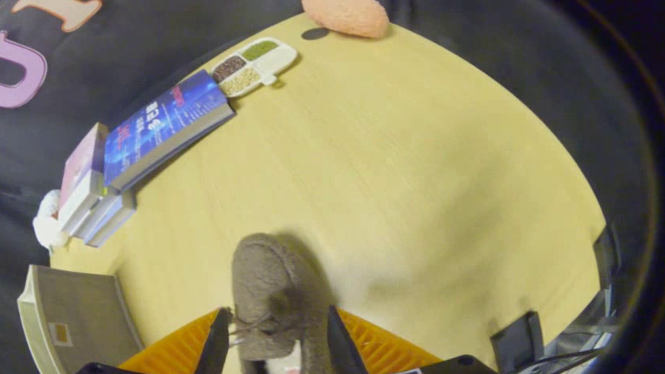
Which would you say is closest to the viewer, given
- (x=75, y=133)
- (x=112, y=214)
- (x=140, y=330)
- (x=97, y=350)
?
(x=97, y=350)

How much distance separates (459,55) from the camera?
361 mm

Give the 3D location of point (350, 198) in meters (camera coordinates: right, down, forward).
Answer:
(0.020, 0.014, 0.288)

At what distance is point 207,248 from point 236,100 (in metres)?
0.286

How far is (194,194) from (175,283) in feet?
0.501

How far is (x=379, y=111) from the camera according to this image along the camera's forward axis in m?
0.332

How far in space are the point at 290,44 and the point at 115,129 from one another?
16.35 inches

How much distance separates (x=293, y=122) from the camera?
354mm

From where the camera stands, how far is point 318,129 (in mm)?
340

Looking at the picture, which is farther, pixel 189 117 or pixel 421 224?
pixel 189 117

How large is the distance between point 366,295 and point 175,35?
77.6 centimetres

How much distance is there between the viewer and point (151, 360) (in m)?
0.061

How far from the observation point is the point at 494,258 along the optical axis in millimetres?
223

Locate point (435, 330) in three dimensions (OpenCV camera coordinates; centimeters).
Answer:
(11.1, 15.3, 20.5)

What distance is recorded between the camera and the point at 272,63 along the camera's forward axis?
409mm

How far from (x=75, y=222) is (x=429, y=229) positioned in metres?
0.562

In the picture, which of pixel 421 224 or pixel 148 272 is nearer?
pixel 421 224

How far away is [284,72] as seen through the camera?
0.405 meters

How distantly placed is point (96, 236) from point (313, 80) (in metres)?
0.513

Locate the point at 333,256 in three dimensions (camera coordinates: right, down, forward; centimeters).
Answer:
(0.2, 8.2, 26.4)

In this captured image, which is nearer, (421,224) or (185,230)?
(421,224)

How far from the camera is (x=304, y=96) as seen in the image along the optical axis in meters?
0.370

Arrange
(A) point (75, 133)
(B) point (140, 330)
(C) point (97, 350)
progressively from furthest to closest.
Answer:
(A) point (75, 133)
(B) point (140, 330)
(C) point (97, 350)
